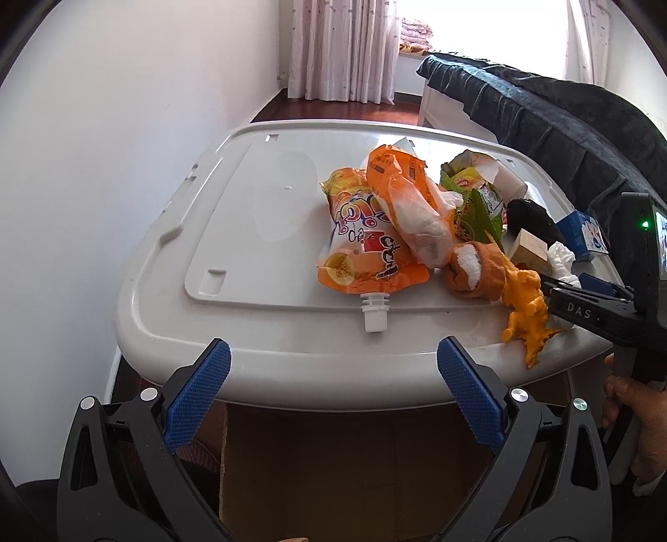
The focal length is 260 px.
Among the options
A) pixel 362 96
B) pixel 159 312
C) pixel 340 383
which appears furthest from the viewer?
pixel 362 96

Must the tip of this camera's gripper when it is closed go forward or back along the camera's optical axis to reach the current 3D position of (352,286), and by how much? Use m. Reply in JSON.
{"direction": "forward", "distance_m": 0.052}

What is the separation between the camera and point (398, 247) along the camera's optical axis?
0.19 meters

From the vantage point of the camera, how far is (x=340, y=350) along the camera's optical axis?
0.17 m

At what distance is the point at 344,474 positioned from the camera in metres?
0.35

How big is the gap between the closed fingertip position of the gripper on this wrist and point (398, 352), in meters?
0.06

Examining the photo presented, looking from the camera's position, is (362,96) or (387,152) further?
(362,96)

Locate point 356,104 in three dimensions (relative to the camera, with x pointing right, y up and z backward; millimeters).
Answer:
(157, 1262, -1656)

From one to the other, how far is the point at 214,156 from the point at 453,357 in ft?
1.29

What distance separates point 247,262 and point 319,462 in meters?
0.38

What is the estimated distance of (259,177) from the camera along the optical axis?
0.982 ft

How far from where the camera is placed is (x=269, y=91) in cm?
135.0

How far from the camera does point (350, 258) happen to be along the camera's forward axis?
186 millimetres

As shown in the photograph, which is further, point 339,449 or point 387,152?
point 339,449

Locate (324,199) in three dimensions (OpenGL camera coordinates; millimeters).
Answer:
(-13, 78, -273)

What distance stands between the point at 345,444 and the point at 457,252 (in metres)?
0.39

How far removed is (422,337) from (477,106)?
0.82 metres

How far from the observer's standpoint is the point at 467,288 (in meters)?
0.18

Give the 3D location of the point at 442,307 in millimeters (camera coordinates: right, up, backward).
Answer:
(85, -29, -190)

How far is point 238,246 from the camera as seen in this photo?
0.22 metres

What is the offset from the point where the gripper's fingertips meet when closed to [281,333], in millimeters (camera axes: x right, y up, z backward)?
(-39, -10, -45)

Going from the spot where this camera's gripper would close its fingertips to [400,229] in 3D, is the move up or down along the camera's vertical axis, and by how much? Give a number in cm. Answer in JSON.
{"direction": "up", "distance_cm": 6.3}

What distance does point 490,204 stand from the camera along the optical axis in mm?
206

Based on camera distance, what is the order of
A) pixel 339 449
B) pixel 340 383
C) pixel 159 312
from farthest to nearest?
pixel 339 449
pixel 159 312
pixel 340 383

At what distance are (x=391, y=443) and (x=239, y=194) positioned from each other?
473mm

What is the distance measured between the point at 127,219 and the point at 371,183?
559 mm

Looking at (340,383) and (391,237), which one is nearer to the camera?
(340,383)
